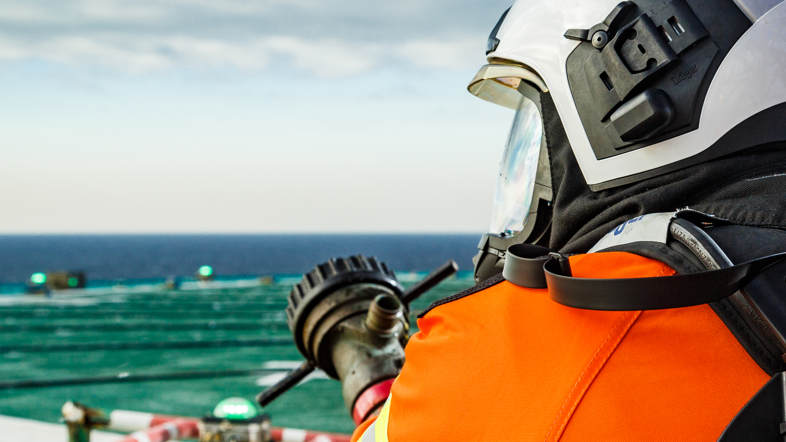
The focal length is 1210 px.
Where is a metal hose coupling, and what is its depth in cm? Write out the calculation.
Pixel: (351, 325)
Edges: (334, 258), (373, 409)
Size in pixels = √((373 − 334)² + (409 − 258)²) = 156 px
Real size ≈ 14.2 cm
Depth = focal length × real size ÷ size in pixels = 1210 × 14.2 ÷ 156 = 110.1 cm
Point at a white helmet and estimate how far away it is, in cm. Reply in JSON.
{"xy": [685, 50], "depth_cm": 83.2}
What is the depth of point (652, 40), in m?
0.839
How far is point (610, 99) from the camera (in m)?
0.862
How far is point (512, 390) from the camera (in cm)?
73.6
